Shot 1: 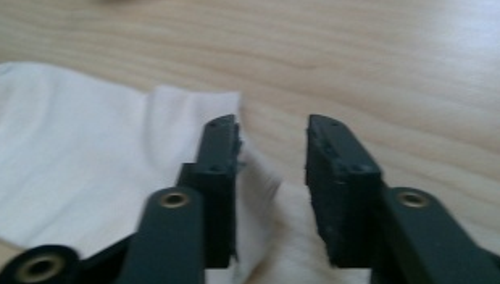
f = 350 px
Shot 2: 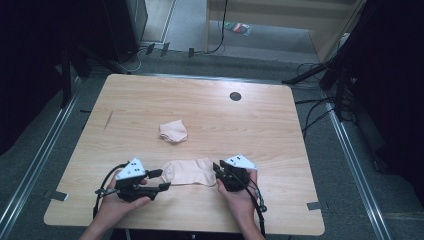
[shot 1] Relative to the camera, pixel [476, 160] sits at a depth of 0.127 m.
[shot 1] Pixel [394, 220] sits 0.066 m from the camera.
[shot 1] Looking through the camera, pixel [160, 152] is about 0.142 m away.
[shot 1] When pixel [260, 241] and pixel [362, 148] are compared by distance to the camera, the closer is pixel [362, 148].
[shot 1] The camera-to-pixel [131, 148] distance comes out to 0.147 m.
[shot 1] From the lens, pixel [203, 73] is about 0.169 m away.
